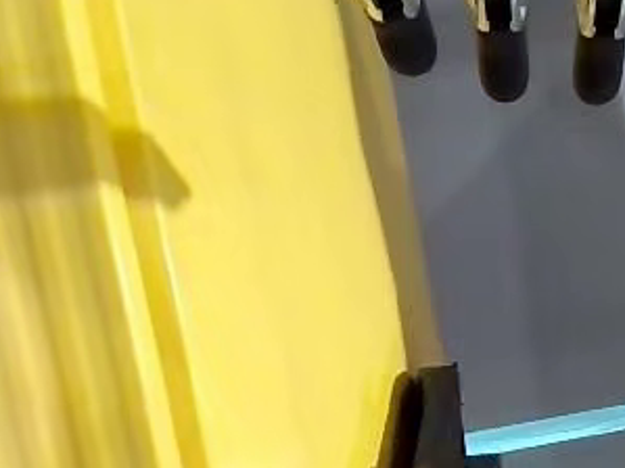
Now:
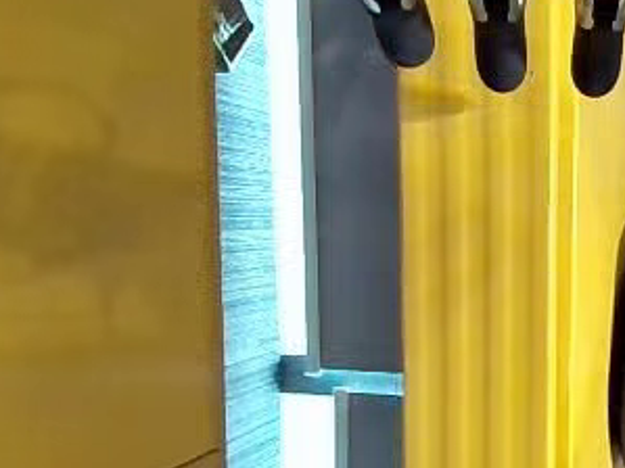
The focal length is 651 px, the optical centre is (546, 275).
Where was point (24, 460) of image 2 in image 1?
out of view
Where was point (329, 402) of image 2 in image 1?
out of view
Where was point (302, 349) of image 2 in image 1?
out of view
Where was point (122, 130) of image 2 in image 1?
out of view
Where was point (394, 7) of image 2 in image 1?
on the gripper
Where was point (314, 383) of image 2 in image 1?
out of view
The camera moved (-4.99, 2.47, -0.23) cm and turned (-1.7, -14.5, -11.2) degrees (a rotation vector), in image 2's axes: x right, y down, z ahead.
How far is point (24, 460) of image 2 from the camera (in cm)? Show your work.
In image 1: out of view, so can't triangulate
Depth ≈ 47.3 cm
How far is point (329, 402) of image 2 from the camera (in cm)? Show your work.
In image 1: out of view, so can't triangulate
Depth ≈ 91.8 cm
